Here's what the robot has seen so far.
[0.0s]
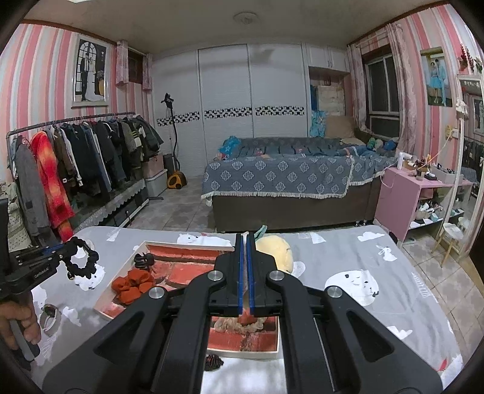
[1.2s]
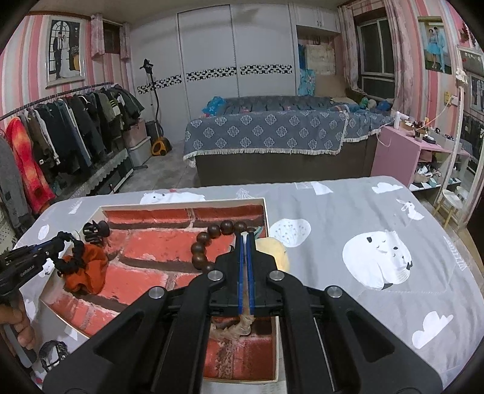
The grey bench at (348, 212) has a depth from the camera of 26 cm.
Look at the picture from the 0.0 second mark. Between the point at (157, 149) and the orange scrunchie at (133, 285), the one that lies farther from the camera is the point at (157, 149).
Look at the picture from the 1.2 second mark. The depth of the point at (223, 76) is 273 cm.
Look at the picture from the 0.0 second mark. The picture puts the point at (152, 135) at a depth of 229 cm.
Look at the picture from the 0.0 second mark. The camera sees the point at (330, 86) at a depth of 297 cm.
